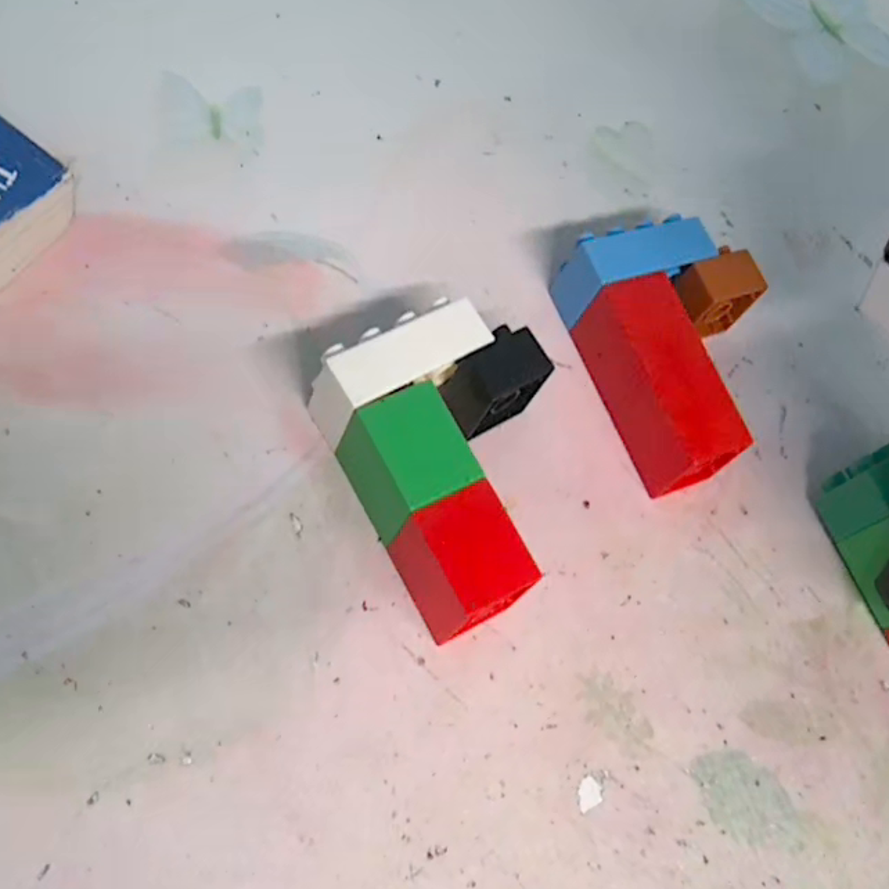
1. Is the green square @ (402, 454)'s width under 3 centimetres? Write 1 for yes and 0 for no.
0
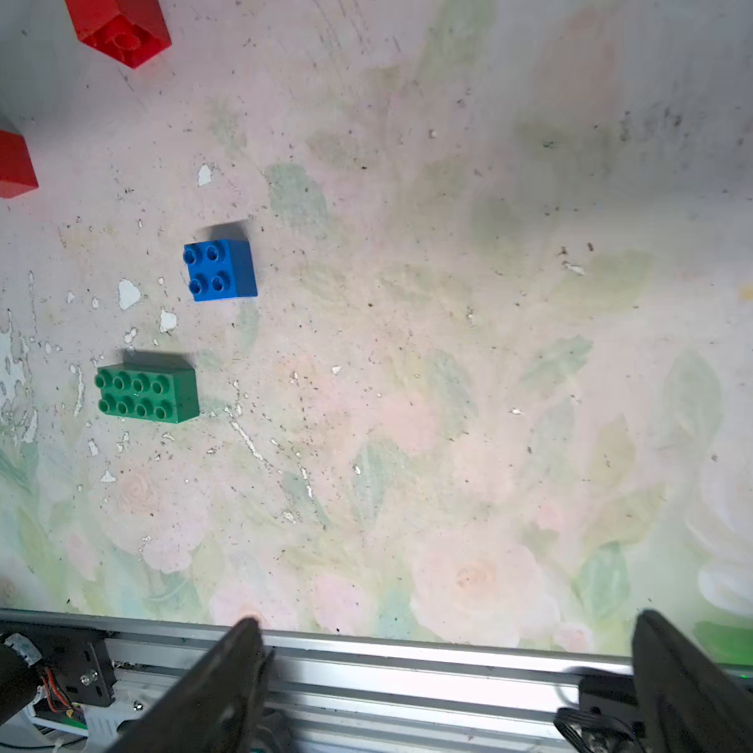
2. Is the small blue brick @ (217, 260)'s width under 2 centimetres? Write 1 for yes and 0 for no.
0
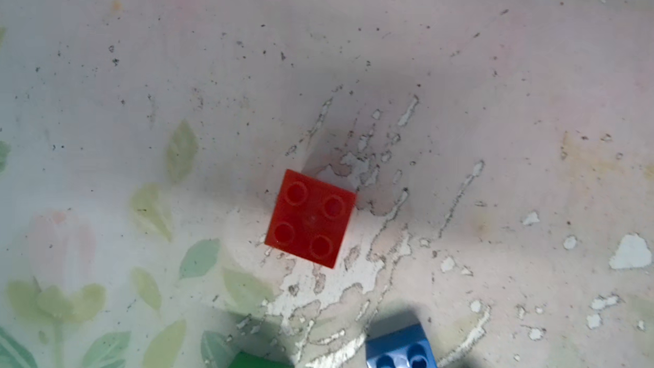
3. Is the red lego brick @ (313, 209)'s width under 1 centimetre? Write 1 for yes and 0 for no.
0
